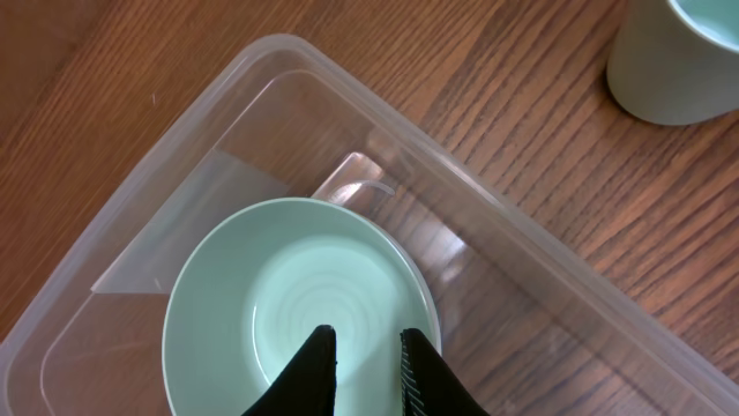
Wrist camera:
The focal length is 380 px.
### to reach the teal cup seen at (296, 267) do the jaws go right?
No

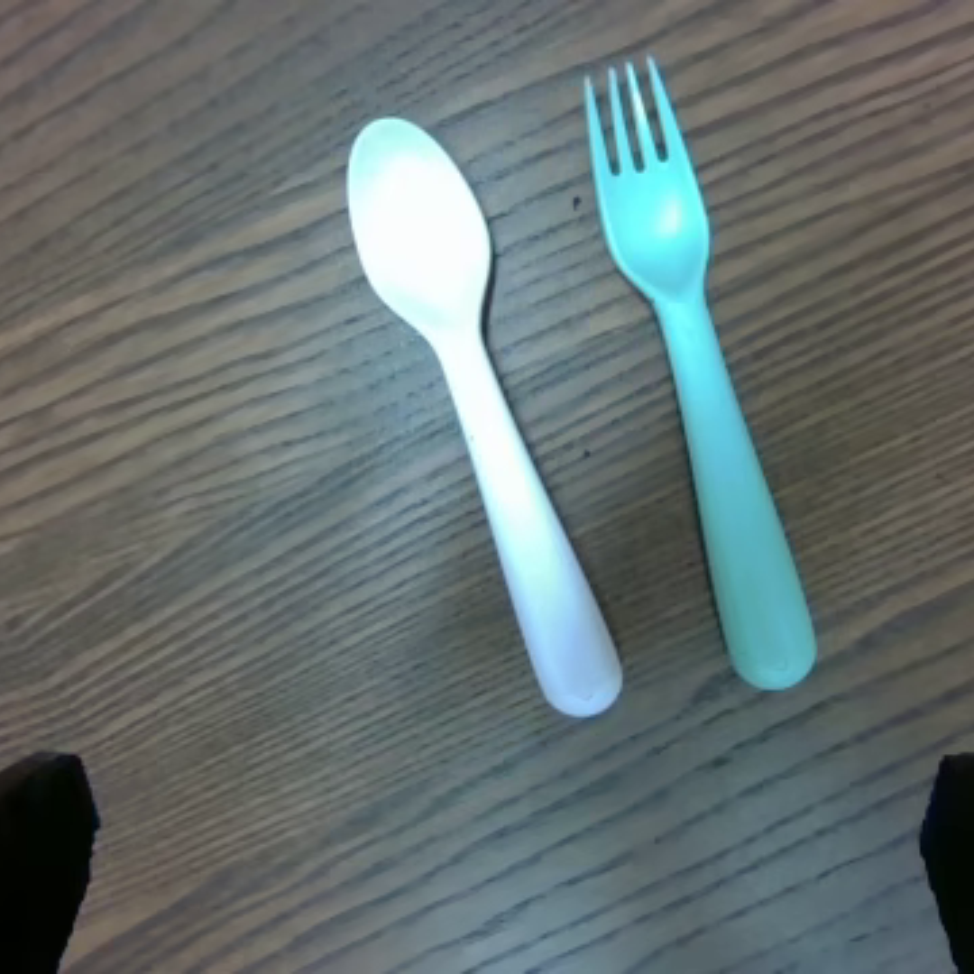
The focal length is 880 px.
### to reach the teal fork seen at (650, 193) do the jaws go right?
Yes

